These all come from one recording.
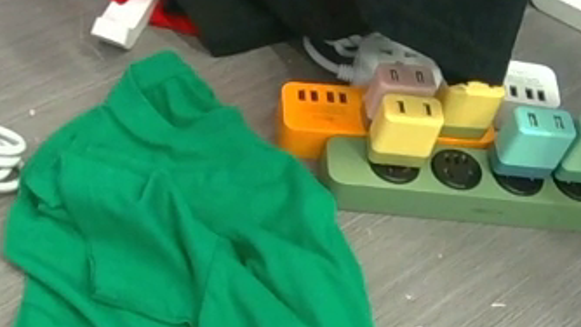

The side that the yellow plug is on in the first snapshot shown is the right.
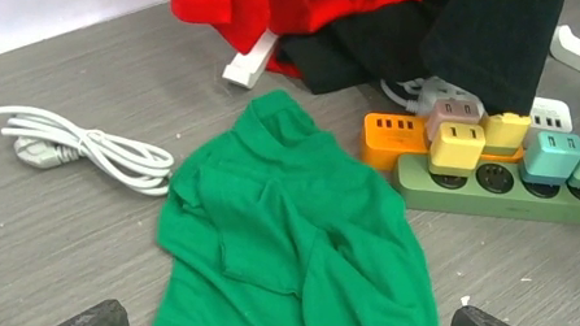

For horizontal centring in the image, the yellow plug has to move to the left.
